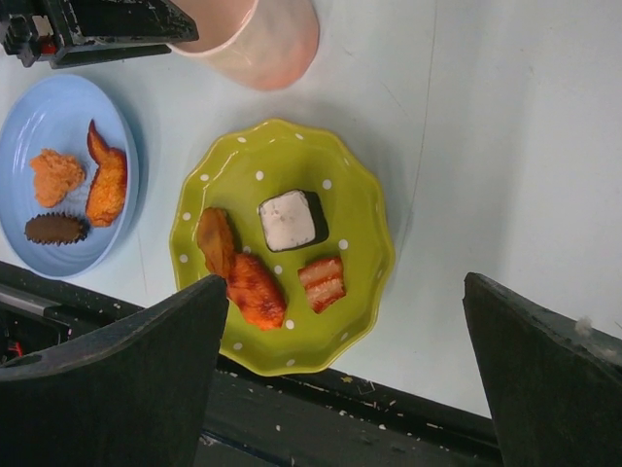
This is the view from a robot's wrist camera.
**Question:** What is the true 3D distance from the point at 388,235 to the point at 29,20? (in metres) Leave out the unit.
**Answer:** 0.230

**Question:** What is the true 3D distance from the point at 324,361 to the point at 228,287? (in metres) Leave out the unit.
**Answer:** 0.095

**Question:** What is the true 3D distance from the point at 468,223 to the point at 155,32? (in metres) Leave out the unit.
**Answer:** 0.232

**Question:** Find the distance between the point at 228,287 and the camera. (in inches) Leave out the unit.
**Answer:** 13.1

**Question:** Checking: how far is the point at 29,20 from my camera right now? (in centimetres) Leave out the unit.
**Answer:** 22.3

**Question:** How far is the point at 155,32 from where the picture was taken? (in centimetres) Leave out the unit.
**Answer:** 25.9

